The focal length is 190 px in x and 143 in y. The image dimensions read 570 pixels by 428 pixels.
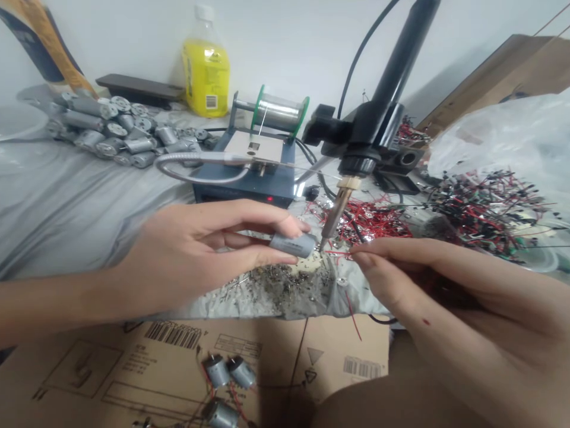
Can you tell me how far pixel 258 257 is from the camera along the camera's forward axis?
128 millimetres

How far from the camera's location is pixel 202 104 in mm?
381

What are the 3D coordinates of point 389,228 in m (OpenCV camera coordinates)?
(0.160, 0.030, 0.312)

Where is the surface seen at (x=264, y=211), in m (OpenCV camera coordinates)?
(-0.013, -0.002, 0.110)

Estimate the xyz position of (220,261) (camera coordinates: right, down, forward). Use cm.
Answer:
(-4.1, 3.9, 11.3)

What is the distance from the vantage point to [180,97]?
0.392 meters

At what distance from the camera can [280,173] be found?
233 millimetres

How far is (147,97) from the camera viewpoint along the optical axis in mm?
379

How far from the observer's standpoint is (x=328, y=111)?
0.116 metres

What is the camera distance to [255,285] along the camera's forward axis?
19.7cm

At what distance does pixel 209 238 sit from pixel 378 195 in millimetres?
338

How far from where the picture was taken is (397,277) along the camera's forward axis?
0.111 metres

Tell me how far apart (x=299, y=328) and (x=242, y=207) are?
32.4 centimetres

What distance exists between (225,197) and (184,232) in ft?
0.393

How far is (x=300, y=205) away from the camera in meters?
0.298
